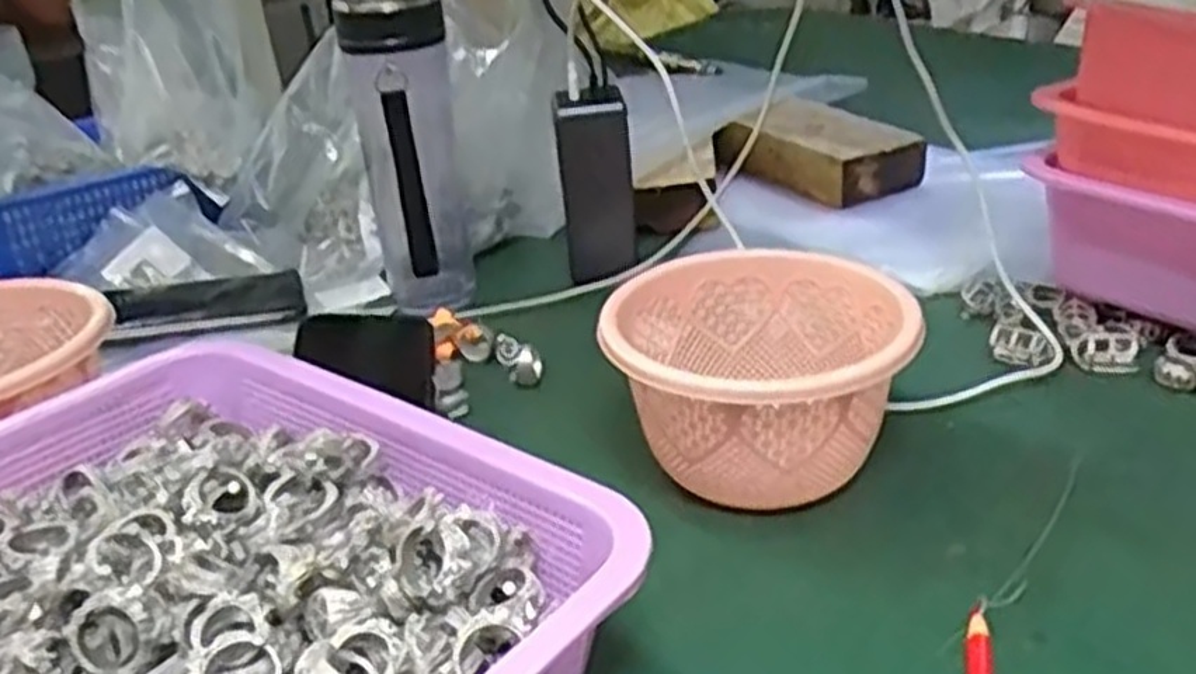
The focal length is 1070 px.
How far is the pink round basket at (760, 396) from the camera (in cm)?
53.9
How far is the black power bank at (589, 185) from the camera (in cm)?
75.6
